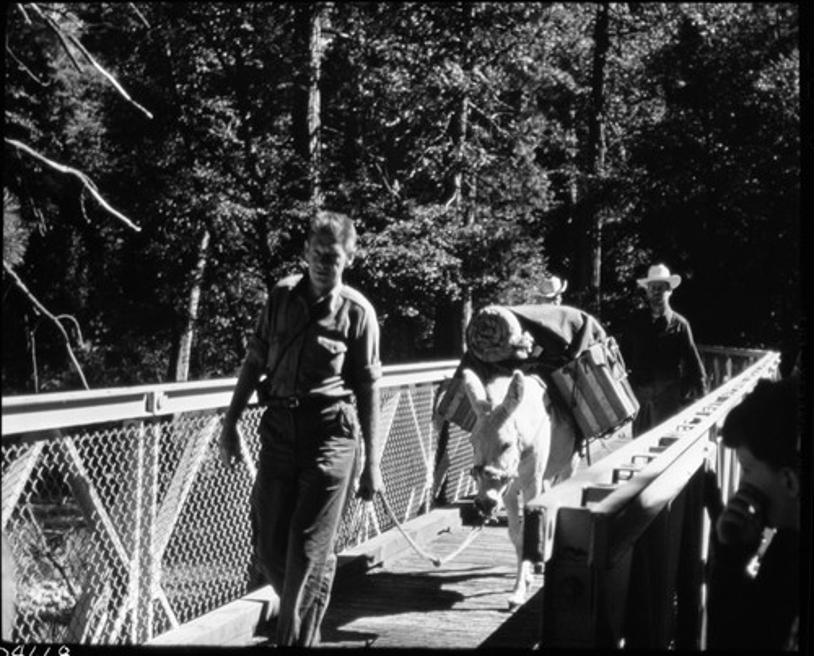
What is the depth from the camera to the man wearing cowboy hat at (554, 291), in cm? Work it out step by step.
Edges: (538, 287), (567, 287)
Actual span across the view ≈ 26.8 cm
Span in the image = 567 - 538 = 29 px
Focal length ≈ 1200 px
Depth = focal length · actual span / span in the image = 1200 · 26.8 / 29 = 1109.0 cm
